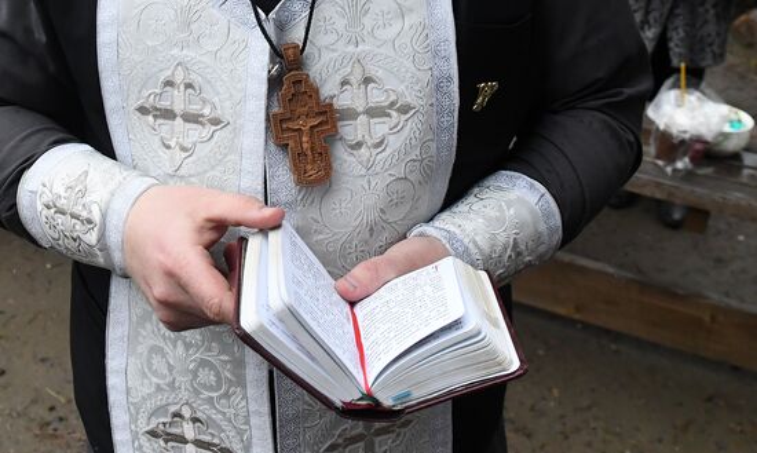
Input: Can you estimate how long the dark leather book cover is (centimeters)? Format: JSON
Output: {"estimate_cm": 20.5}
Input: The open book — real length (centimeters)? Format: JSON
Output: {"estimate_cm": 20.8}
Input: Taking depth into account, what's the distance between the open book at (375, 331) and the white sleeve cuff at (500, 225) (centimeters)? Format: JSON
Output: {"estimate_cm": 18.2}
